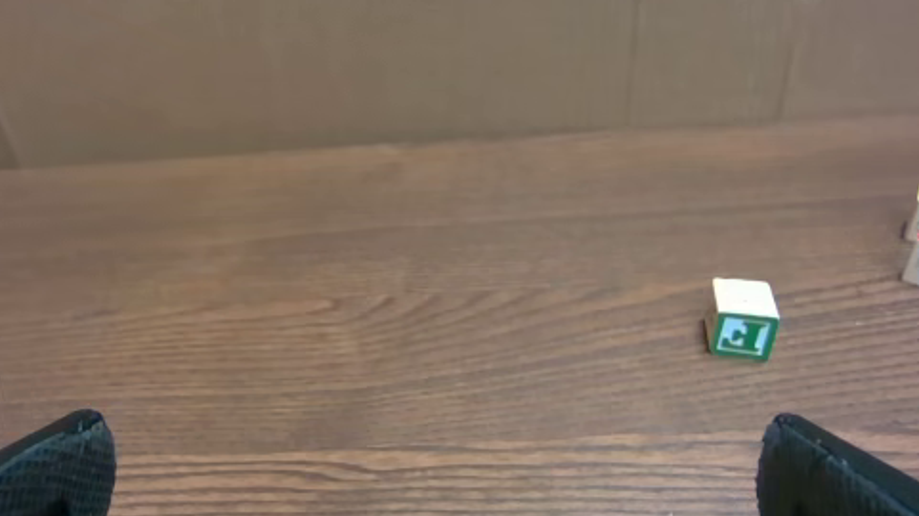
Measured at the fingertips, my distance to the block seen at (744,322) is two hundred seventy-nine millimetres.
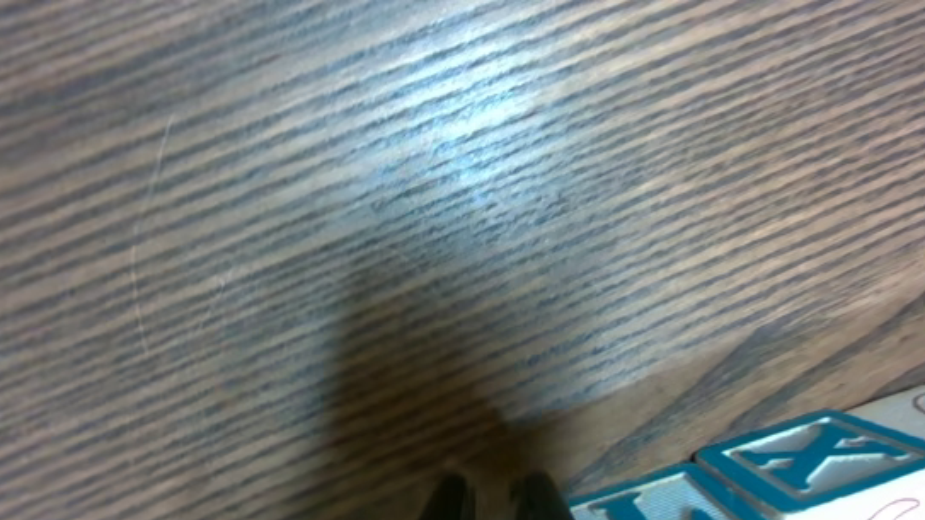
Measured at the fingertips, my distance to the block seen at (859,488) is fifty-eight millimetres.
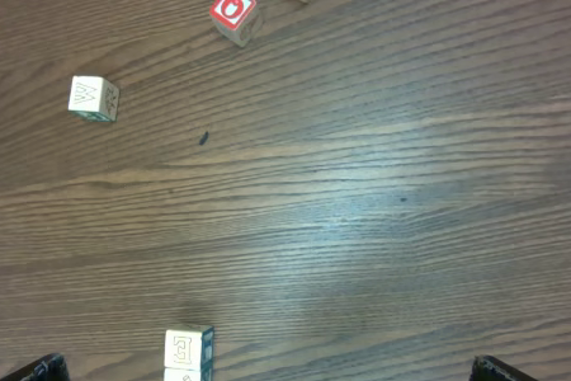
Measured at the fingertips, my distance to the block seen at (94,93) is three hundred thirty-seven millimetres.
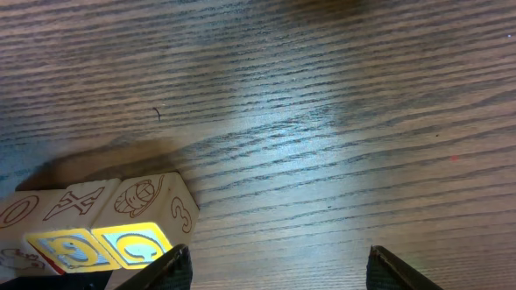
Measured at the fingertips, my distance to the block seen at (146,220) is fifty-five millimetres.
